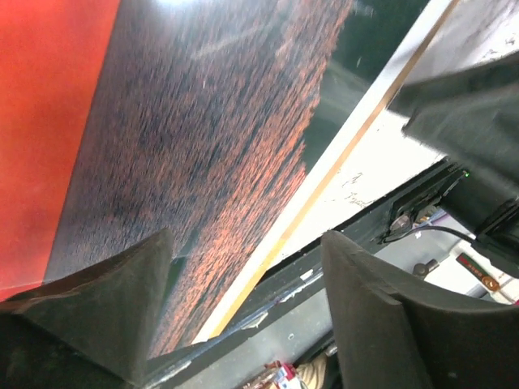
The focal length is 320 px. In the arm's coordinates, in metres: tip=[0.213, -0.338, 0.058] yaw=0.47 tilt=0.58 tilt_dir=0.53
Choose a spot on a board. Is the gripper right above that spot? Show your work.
Board: at (206, 129)
Going straight down, the gripper lands at: (212, 190)
Offset right in the image ≈ 0.001 m
Offset up in the image ≈ 0.040 m
Image right, in the arm's axes = (cos(yaw), sin(yaw)) = (cos(0.47), sin(0.47)) = (0.892, 0.453)
Image up, in the arm's axes = (-sin(yaw), cos(yaw)) = (-0.453, 0.892)
Move = offset right × image right + offset up × image up = 0.001 × (0.892, 0.453) + 0.040 × (-0.453, 0.892) = (-0.017, 0.036) m
Target = tip + move = (0.213, -0.338) + (-0.017, 0.036) = (0.196, -0.302) m
Distance to move = √((-0.017)² + 0.036²) = 0.040 m
Lined up (within 0.02 m)? 0.040 ≥ 0.02, so no
